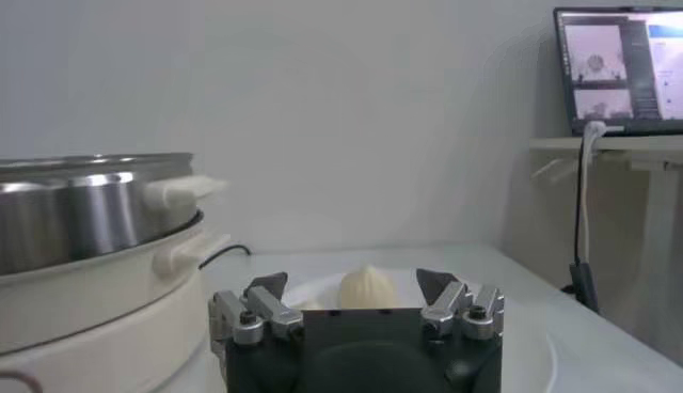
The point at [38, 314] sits 26 cm from the camera.
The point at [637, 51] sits 71 cm from the camera.
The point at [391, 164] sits 75 cm from the camera.
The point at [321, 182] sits 73 cm from the camera.
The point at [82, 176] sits 27 cm from the camera.
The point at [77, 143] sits 68 cm from the camera.
